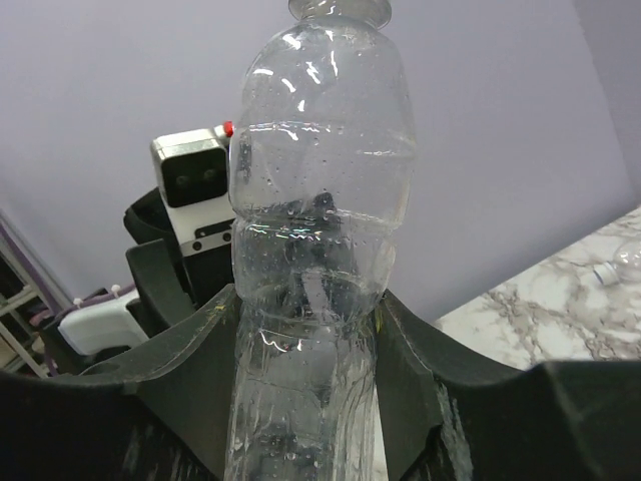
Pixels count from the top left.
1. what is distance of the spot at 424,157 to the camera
71.5 cm
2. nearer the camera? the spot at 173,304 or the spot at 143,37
the spot at 173,304
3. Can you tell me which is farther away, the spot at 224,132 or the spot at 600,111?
the spot at 600,111
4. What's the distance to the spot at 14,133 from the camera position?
63.1 cm
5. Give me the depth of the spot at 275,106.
11.6 cm
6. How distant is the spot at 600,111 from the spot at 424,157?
34.8 cm
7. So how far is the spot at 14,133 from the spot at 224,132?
58.8 cm
